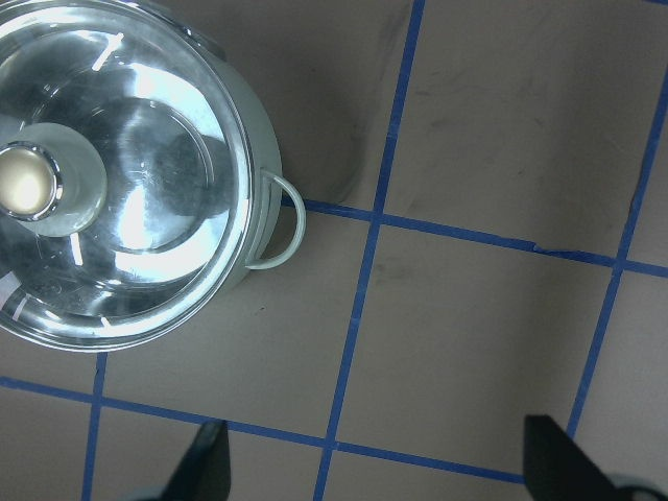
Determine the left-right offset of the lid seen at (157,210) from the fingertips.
It's 150 millimetres to the left.

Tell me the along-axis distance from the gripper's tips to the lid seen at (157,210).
Approximately 218 millimetres.

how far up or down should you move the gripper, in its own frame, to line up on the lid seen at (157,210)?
Jog 70 millimetres up.

